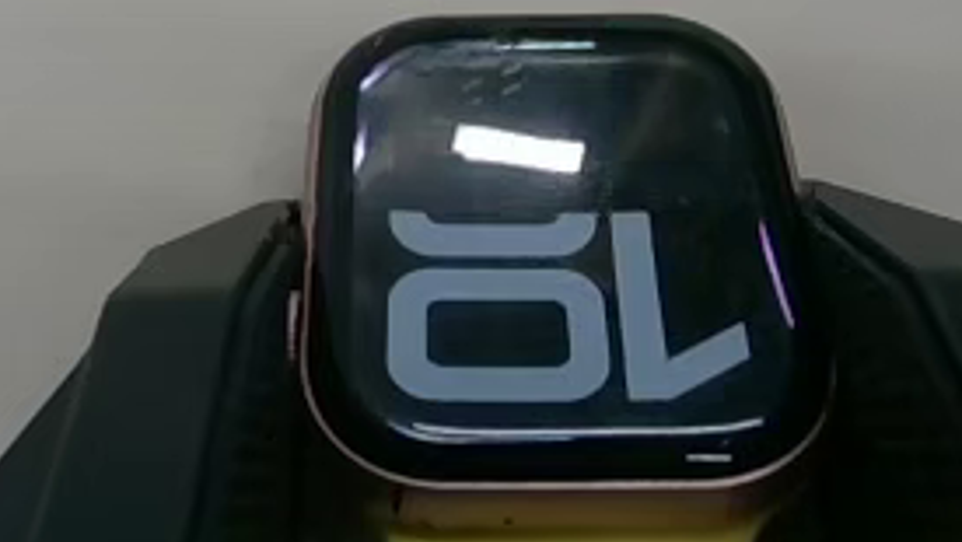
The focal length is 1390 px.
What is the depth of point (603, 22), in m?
0.102
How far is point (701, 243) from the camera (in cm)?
9.1
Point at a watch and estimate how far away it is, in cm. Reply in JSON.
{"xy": [564, 351], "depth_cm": 8.7}
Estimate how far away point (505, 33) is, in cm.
10.2
